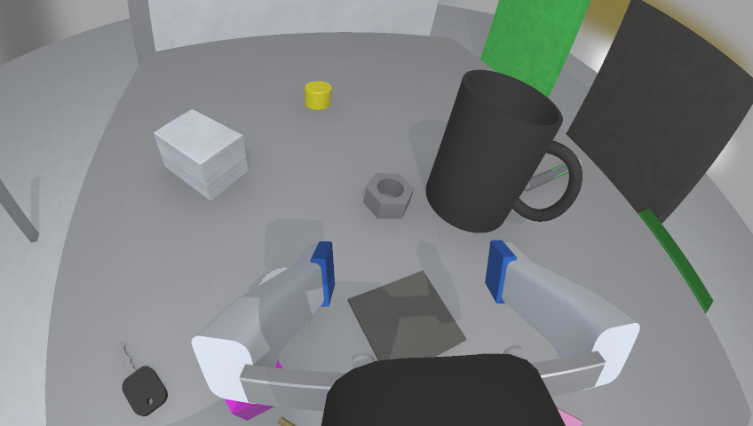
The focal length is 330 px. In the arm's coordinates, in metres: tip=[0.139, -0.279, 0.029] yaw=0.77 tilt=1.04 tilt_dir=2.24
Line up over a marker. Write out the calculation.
Marker: at (547, 177)
Going straight down, the gripper lands at: (387, 319)
Error right in the image ≈ 0.166 m
Error up in the image ≈ 0.151 m
Image right, in the arm's axes = (cos(yaw), sin(yaw)) = (cos(0.77), sin(0.77)) = (0.718, 0.696)
Image up, in the arm's axes = (-sin(yaw), cos(yaw)) = (-0.696, 0.718)
Move = error right * image right + error up * image up = 0.166 * (0.718, 0.696) + 0.151 * (-0.696, 0.718) = (0.014, 0.224) m
Goal = tip + move = (0.139, -0.279) + (0.014, 0.224) = (0.153, -0.055) m
Length of the move = sqrt(0.014^2 + 0.224^2) = 0.224 m
Lined up already (within 0.02 m)? 0.224 >= 0.02, so no
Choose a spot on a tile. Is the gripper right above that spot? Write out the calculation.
Tile: at (406, 319)
Going straight down, the gripper lands at: (387, 319)
Error right in the image ≈ 0.012 m
Error up in the image ≈ 0.001 m
Image right, in the arm's axes = (cos(yaw), sin(yaw)) = (cos(0.77), sin(0.77)) = (0.718, 0.696)
Image up, in the arm's axes = (-sin(yaw), cos(yaw)) = (-0.696, 0.718)
Move = error right * image right + error up * image up = 0.012 * (0.718, 0.696) + 0.001 * (-0.696, 0.718) = (0.008, 0.009) m
Goal = tip + move = (0.139, -0.279) + (0.008, 0.009) = (0.147, -0.270) m
Length of the move = sqrt(0.008^2 + 0.009^2) = 0.012 m
Lined up (within 0.02 m)? 0.012 < 0.02, so yes
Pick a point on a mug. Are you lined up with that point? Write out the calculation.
Mug: at (496, 153)
Going straight down, the gripper lands at: (387, 319)
Error right in the image ≈ 0.058 m
Error up in the image ≈ 0.079 m
Image right, in the arm's axes = (cos(yaw), sin(yaw)) = (cos(0.77), sin(0.77)) = (0.718, 0.696)
Image up, in the arm's axes = (-sin(yaw), cos(yaw)) = (-0.696, 0.718)
Move = error right * image right + error up * image up = 0.058 * (0.718, 0.696) + 0.079 * (-0.696, 0.718) = (-0.013, 0.097) m
Goal = tip + move = (0.139, -0.279) + (-0.013, 0.097) = (0.126, -0.182) m
Length of the move = sqrt((-0.013)^2 + 0.097^2) = 0.098 m
Lined up (within 0.02 m)? 0.098 >= 0.02, so no
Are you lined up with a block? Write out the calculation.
Block: at (202, 153)
Going straight down, the gripper lands at: (387, 319)
Error right in the image ≈ -0.138 m
Error up in the image ≈ 0.091 m
Image right, in the arm's axes = (cos(yaw), sin(yaw)) = (cos(0.77), sin(0.77)) = (0.718, 0.696)
Image up, in the arm's axes = (-sin(yaw), cos(yaw)) = (-0.696, 0.718)
Move = error right * image right + error up * image up = -0.138 * (0.718, 0.696) + 0.091 * (-0.696, 0.718) = (-0.162, -0.031) m
Goal = tip + move = (0.139, -0.279) + (-0.162, -0.031) = (-0.023, -0.310) m
Length of the move = sqrt((-0.162)^2 + (-0.031)^2) = 0.165 m
Lined up (within 0.02 m)? 0.165 >= 0.02, so no
